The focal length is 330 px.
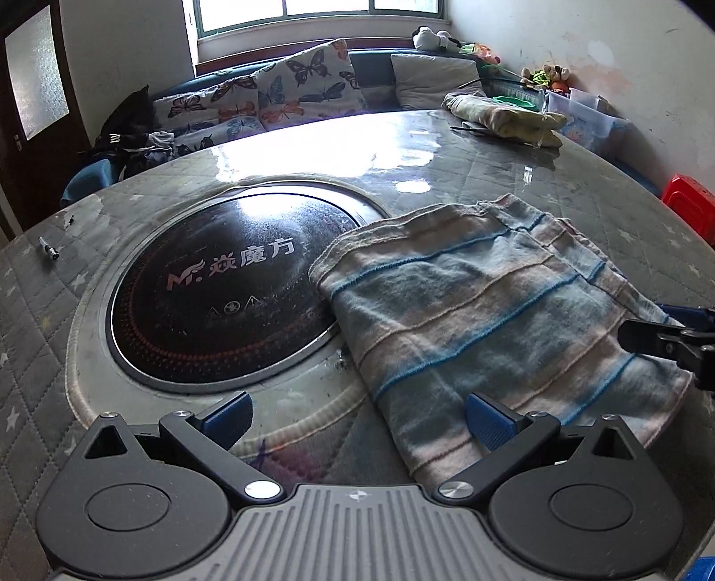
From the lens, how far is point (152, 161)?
1153 mm

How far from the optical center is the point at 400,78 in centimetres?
165.3

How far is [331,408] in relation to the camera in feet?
0.557

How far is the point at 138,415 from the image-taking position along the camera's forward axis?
0.169 meters

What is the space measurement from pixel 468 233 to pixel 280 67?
71.49 inches

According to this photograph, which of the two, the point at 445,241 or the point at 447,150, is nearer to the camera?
the point at 445,241

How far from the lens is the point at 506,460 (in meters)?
0.071

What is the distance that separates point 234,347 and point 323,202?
18.0cm

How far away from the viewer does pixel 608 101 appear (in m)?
1.179

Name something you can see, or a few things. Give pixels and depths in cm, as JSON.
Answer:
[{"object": "round black cooktop", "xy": [223, 294], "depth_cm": 24.0}, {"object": "striped garment", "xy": [483, 308], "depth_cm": 17.8}]

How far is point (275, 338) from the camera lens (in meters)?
0.209

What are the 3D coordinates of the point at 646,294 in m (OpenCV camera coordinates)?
(0.254, -0.019, 0.215)

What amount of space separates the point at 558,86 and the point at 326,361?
2204mm

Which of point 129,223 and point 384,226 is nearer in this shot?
point 384,226

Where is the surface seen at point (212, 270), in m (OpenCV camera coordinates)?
(-0.125, -0.038, 0.260)

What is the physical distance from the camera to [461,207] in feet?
0.759

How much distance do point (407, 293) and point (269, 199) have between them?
0.219 m

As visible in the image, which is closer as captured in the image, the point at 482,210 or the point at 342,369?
the point at 342,369
